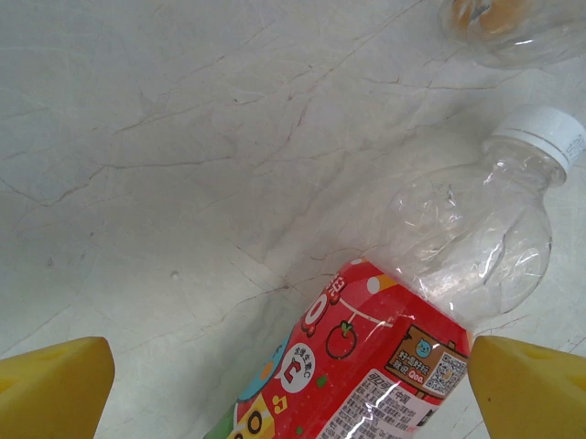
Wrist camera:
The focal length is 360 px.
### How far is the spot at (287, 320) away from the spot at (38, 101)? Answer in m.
0.156 m.

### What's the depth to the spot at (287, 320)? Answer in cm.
17.7 cm.

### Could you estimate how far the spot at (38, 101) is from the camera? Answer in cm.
16.4 cm.

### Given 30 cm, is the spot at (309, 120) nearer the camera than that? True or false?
True.

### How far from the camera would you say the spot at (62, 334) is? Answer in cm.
17.7 cm.

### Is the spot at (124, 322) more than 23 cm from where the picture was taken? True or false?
False.

